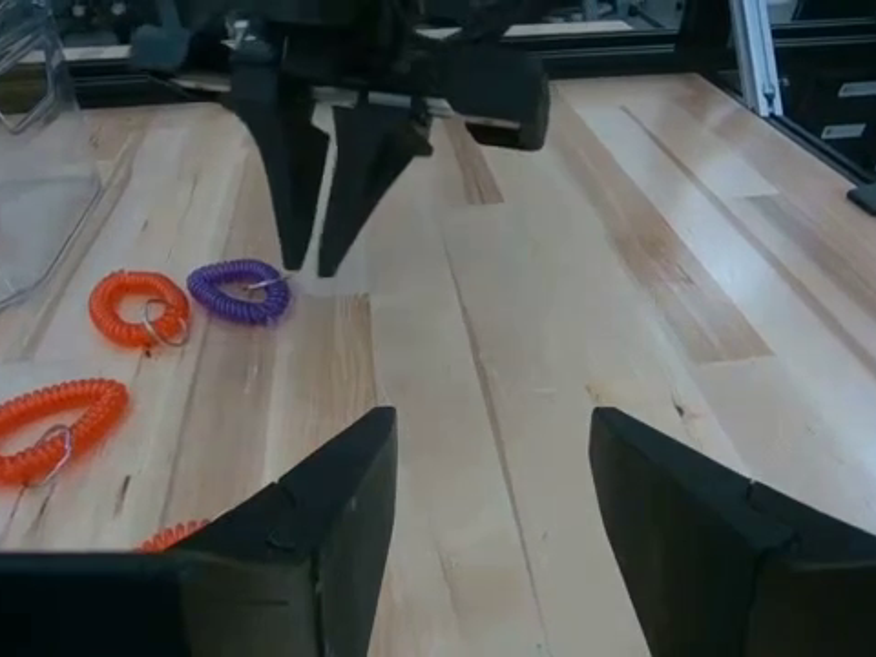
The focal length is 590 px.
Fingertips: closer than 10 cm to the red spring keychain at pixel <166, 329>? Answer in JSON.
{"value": false}
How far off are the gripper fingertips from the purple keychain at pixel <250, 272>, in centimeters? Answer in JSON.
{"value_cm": 23.1}
